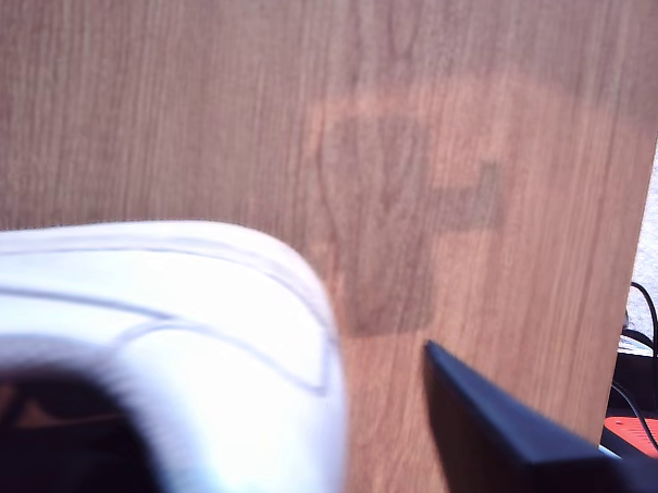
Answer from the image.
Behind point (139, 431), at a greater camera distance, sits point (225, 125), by 72 millimetres.
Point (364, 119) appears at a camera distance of 162 millimetres.
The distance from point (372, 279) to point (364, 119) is 53 millimetres.
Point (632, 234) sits 173 millimetres from the camera.
